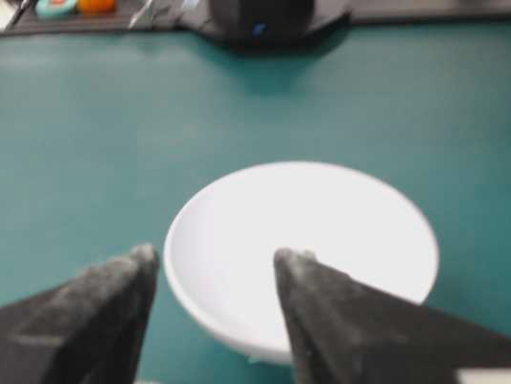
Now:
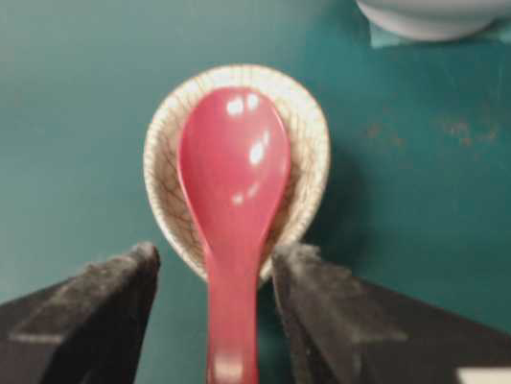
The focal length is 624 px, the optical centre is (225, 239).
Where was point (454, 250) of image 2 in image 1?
out of view
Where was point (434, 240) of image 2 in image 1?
out of view
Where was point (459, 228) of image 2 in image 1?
out of view
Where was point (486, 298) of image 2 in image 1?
out of view
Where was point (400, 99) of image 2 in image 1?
out of view
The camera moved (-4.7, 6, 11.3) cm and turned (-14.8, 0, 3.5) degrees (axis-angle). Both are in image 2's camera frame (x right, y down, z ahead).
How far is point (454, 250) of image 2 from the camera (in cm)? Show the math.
In image 1: out of view, so can't triangulate
Depth: about 21.3 cm
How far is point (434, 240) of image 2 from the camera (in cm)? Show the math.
In image 1: out of view, so can't triangulate
Depth: about 21.6 cm
